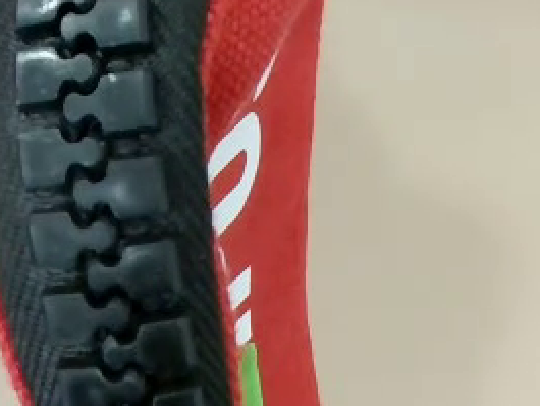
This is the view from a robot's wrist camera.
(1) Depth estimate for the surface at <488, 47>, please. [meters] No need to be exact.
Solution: About 0.38 meters from the camera.
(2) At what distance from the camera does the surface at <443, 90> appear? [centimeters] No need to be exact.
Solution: Close to 39 centimeters.
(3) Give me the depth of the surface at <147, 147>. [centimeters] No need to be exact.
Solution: Looks like 6 centimeters.
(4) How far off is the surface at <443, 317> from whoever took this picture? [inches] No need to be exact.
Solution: 17 inches or so.
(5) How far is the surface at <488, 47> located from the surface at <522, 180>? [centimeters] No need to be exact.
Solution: Just about 8 centimeters.
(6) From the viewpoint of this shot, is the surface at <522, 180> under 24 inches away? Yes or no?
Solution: Yes
